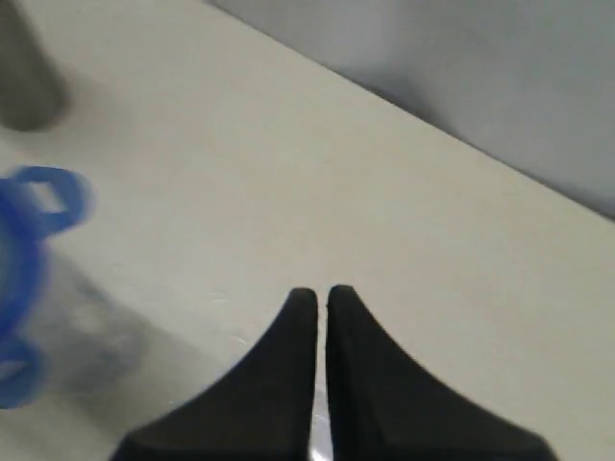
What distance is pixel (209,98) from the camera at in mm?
424 mm.
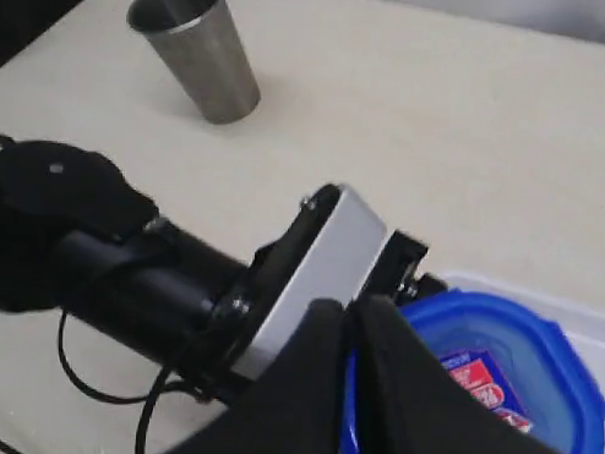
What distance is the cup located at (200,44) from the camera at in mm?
515 mm.
